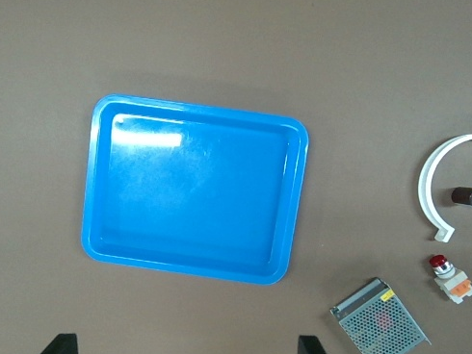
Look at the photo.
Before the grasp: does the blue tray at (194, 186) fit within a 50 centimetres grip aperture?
yes
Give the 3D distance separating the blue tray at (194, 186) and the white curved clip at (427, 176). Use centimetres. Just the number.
36.7
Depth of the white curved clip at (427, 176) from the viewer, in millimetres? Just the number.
580
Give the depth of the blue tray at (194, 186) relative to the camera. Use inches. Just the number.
24.0
